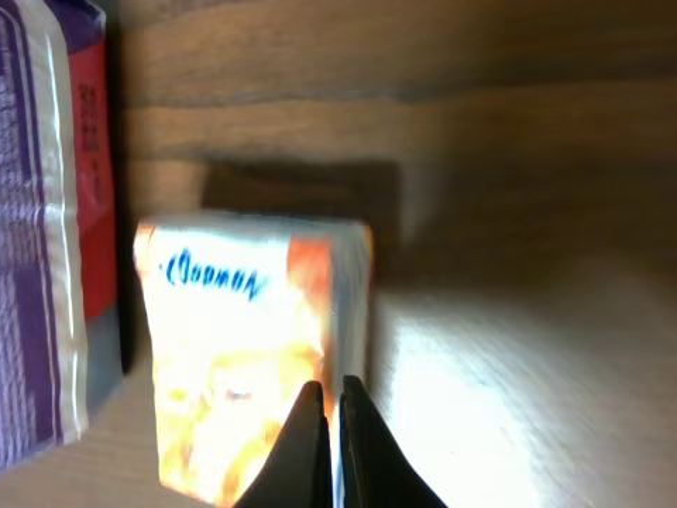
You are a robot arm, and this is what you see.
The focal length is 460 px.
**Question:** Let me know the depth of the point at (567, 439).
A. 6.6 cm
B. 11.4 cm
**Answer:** B

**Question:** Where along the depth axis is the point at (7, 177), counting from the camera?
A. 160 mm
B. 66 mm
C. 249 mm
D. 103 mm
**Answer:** D

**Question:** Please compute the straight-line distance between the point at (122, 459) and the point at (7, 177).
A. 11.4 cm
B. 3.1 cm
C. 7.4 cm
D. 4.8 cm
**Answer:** A

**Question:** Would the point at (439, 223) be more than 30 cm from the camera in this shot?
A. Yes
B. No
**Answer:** B

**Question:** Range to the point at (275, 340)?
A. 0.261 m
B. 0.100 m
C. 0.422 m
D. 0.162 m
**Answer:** B

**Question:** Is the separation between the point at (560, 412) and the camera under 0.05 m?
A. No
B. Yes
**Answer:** A

